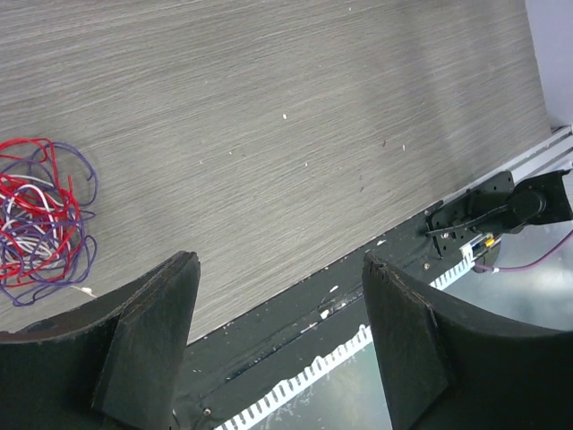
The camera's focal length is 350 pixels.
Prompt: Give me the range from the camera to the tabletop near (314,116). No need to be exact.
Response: Around 17 in.

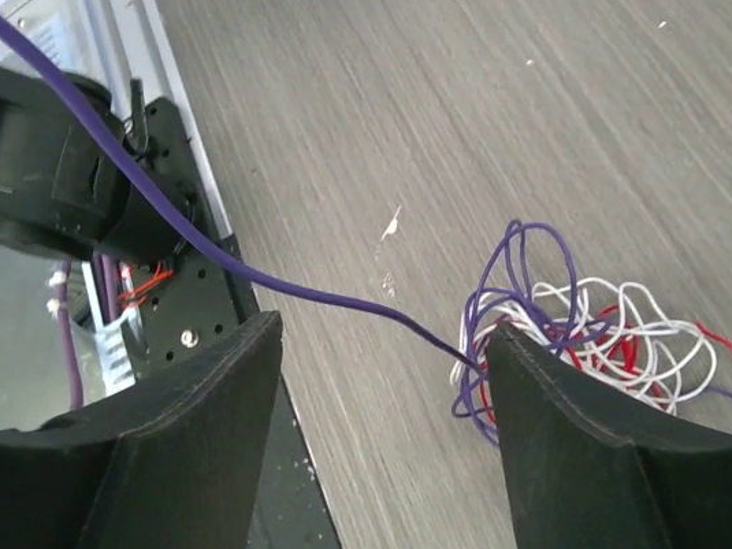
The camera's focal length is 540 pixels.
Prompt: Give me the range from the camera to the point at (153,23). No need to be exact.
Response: Around 17 in.

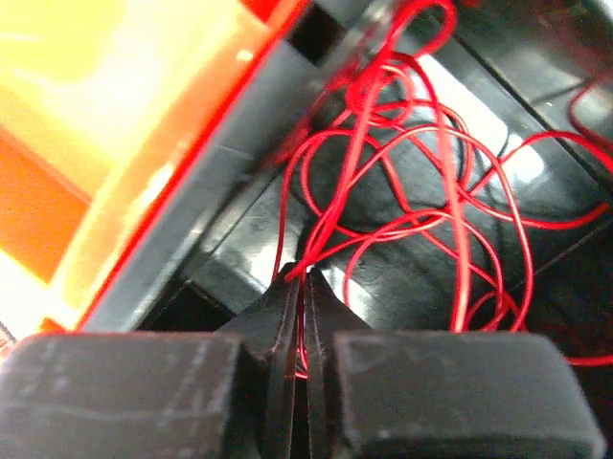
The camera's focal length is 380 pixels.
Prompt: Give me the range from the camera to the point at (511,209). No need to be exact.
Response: Around 5 in.

